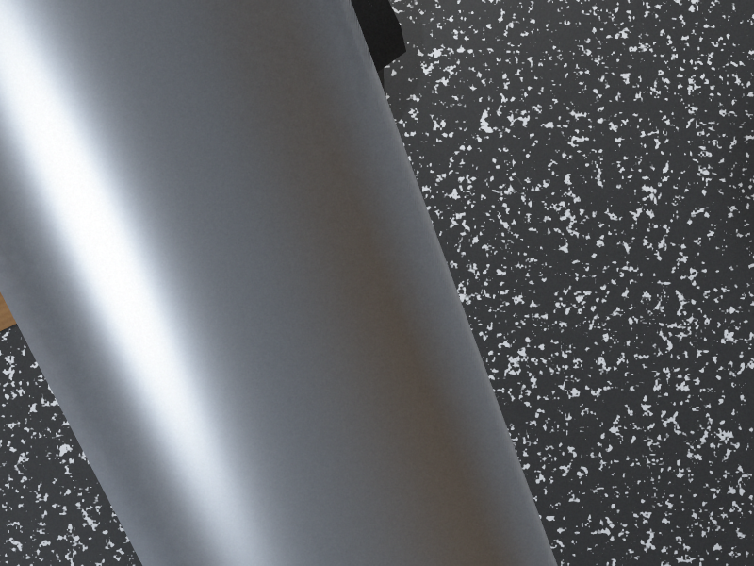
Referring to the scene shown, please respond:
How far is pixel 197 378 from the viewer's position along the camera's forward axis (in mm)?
178

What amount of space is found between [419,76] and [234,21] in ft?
1.456

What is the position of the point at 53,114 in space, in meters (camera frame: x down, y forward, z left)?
(-0.026, 0.164, 0.050)

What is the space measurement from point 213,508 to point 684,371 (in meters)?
0.454

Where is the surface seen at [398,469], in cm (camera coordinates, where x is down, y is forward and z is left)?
(3.4, 19.3, -0.4)

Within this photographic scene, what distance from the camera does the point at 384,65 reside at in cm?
47.2

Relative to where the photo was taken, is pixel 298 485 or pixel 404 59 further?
pixel 404 59

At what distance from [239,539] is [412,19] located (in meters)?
0.460

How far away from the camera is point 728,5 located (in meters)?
0.606

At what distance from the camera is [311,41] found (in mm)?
179

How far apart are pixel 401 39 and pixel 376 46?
0.049ft

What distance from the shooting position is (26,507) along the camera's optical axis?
1.932 feet

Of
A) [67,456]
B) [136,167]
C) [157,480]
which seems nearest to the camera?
[136,167]

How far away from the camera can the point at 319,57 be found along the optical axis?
18.0cm

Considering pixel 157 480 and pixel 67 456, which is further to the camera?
pixel 67 456

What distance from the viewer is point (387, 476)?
19.2 centimetres

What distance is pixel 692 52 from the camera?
0.605 meters

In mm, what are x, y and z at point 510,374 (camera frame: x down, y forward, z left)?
(52, 595, -75)

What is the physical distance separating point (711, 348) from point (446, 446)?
43.5 centimetres

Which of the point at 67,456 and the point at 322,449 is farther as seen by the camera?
the point at 67,456

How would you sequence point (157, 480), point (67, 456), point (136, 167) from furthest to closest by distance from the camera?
point (67, 456) > point (157, 480) > point (136, 167)

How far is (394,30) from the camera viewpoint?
451mm
